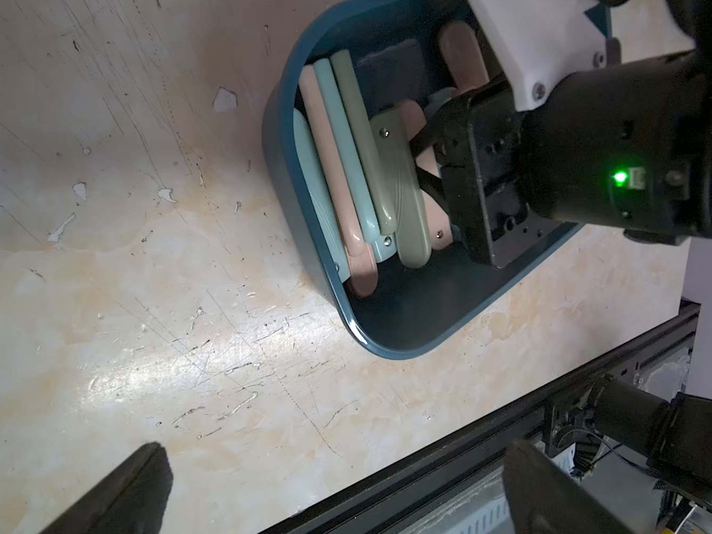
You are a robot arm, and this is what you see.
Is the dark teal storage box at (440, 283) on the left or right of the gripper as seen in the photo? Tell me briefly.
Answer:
right
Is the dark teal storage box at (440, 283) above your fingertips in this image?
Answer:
Yes.
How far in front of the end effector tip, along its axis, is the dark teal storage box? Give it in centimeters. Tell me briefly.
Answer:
14.4 cm or so.
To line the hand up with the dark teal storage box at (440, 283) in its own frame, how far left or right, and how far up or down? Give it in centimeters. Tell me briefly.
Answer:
You'd move 7.3 cm right and 2.8 cm down.
